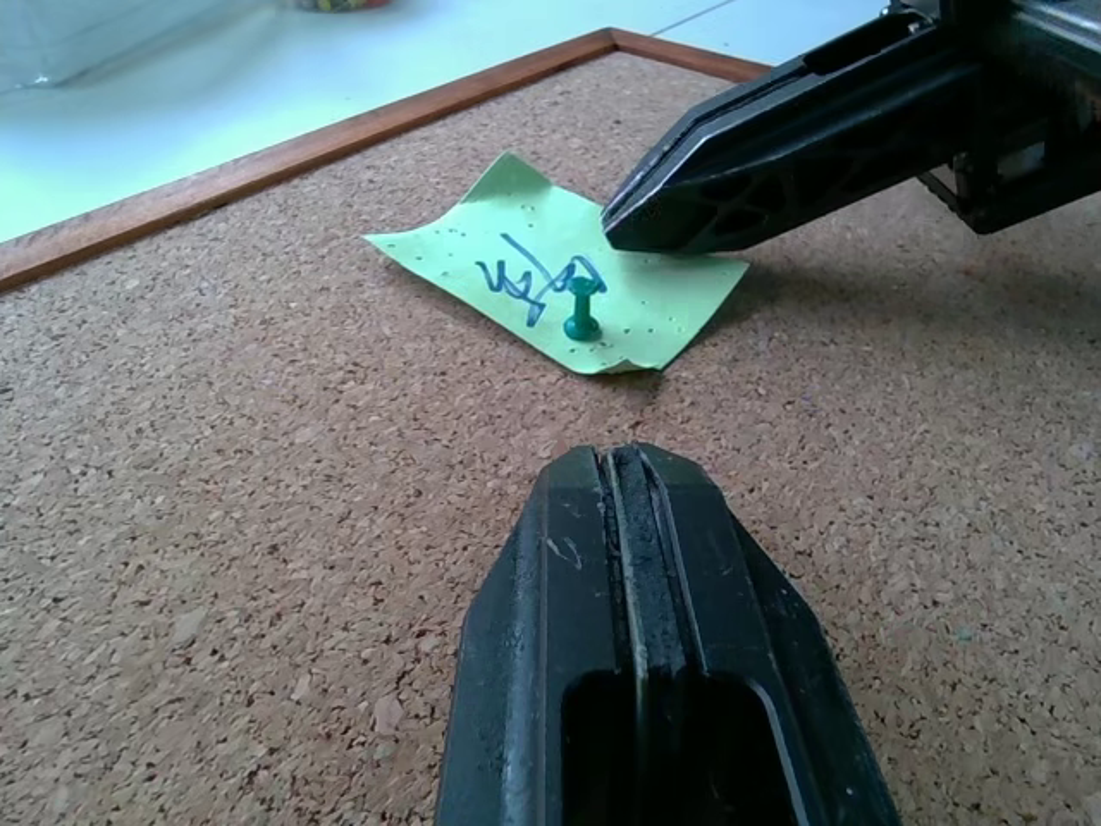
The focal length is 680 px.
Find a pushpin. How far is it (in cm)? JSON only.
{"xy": [582, 327], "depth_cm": 14.5}
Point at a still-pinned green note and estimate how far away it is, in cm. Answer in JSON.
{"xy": [510, 245], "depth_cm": 17.2}
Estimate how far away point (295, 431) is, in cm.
12.5
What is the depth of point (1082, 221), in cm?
18.8
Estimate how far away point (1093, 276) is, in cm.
16.7
